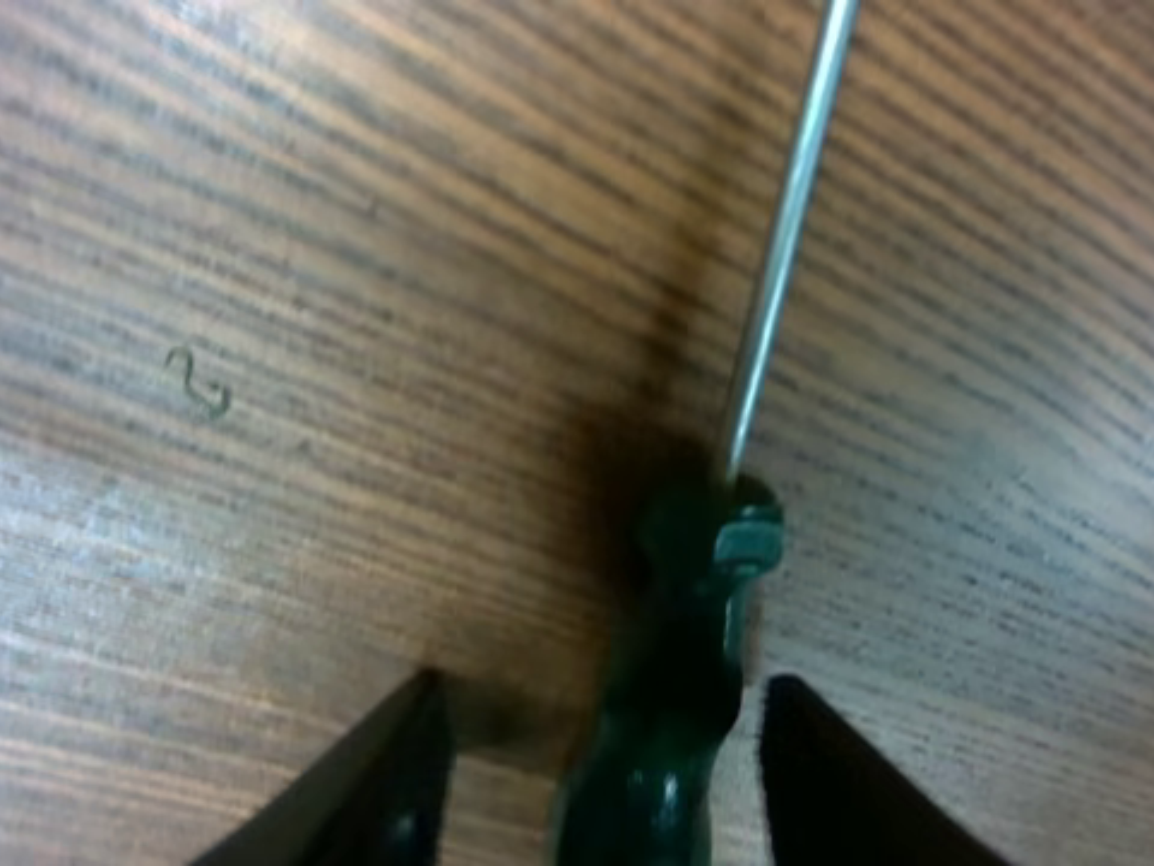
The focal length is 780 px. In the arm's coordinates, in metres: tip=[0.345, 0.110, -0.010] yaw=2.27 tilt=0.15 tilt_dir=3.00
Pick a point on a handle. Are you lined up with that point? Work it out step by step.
Handle: pixel (674, 698)
Where the gripper would land: (604, 711)
Error right in the image: about 0.006 m
Error up in the image: about 0.010 m
Image right, in the arm's axes = (cos(yaw), sin(yaw)) = (cos(2.27), sin(2.27)) = (-0.644, 0.765)
Image up, in the arm's axes = (-sin(yaw), cos(yaw)) = (-0.765, -0.644)
Move = error right * image right + error up * image up = 0.006 * (-0.644, 0.765) + 0.010 * (-0.765, -0.644) = (-0.012, -0.002) m
Goal = tip + move = (0.345, 0.110) + (-0.012, -0.002) = (0.333, 0.108) m
Length of the move = sqrt((-0.012)^2 + (-0.002)^2) = 0.012 m
Lined up (within 0.02 m)? 0.012 < 0.02, so yes
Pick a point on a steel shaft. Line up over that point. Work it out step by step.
Steel shaft: pixel (784, 241)
Where the gripper would land: (604, 711)
Error right in the image: about 0.018 m
Error up in the image: about 0.055 m
Image right, in the arm's axes = (cos(yaw), sin(yaw)) = (cos(2.27), sin(2.27)) = (-0.644, 0.765)
Image up, in the arm's axes = (-sin(yaw), cos(yaw)) = (-0.765, -0.644)
Move = error right * image right + error up * image up = 0.018 * (-0.644, 0.765) + 0.055 * (-0.765, -0.644) = (-0.054, -0.022) m
Goal = tip + move = (0.345, 0.110) + (-0.054, -0.022) = (0.291, 0.088) m
Length of the move = sqrt((-0.054)^2 + (-0.022)^2) = 0.058 m
Already lined up (within 0.02 m)? 0.058 >= 0.02, so no
